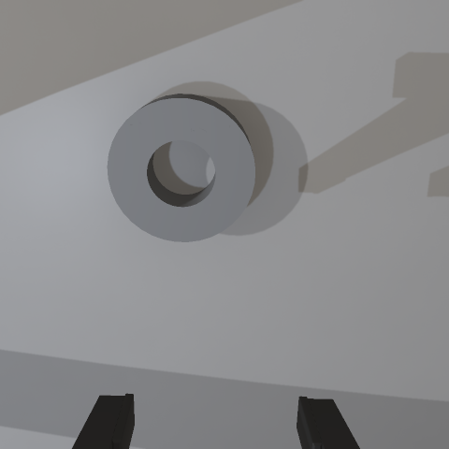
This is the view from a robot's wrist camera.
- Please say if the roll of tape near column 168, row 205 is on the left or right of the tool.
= left
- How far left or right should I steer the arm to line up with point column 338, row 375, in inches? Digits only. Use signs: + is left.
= -3.0
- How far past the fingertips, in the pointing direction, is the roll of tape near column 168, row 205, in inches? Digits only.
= 4.1
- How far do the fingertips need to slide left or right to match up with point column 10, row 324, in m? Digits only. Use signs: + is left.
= 0.121
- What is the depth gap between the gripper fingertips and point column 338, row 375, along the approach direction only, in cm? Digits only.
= 13.3
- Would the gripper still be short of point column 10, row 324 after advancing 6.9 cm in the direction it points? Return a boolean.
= True
